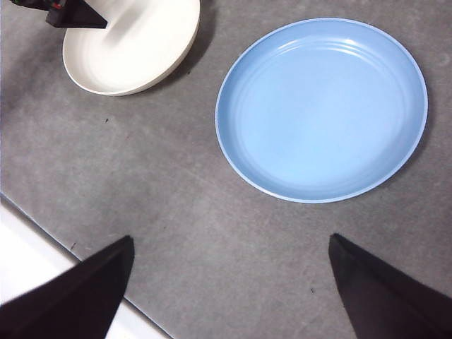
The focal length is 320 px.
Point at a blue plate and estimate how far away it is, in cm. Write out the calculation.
Location: (321, 106)
Endpoints: (215, 110), (427, 110)
Apparent size = 427 - 215 = 212 px
True size ≈ 19.7 cm
Distance from the camera = focal length * true size / apparent size = 320 * 19.7 / 212 = 29.7 cm
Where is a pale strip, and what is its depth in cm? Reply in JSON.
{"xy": [28, 254], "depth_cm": 37.6}
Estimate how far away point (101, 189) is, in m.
0.380
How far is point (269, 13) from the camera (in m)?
0.390
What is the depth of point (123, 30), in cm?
44.7
